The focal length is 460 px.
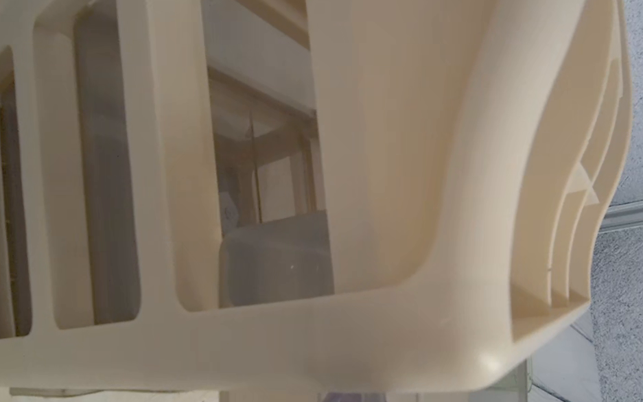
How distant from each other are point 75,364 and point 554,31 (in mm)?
173

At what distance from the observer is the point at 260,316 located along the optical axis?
113mm

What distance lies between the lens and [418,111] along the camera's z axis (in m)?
0.104

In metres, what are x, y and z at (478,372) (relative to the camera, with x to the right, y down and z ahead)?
(0.031, 0.033, 0.090)

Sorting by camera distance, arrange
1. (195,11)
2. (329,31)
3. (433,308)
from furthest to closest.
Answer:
(195,11), (329,31), (433,308)

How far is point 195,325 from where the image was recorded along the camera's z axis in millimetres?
127

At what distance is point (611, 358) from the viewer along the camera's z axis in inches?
30.91

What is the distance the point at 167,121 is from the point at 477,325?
108 millimetres

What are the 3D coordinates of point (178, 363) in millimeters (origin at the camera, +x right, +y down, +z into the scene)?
(-42, 46, 130)

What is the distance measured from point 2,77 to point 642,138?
2.626ft

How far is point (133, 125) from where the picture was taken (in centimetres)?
14.9

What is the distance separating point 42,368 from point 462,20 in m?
0.187

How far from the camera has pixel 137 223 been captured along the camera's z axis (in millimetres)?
144

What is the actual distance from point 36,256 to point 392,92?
15.6cm

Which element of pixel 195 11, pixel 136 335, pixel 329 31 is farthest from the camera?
pixel 195 11

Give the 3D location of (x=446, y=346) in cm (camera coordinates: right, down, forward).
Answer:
(2.5, 2.8, 9.0)

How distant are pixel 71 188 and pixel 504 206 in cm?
16.9

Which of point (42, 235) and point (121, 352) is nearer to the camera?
point (121, 352)

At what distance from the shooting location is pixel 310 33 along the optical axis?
4.82 inches

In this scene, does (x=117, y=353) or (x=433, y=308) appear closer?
(x=433, y=308)

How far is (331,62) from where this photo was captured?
11.7 centimetres

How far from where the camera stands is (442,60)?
102 millimetres

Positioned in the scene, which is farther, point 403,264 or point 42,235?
point 42,235
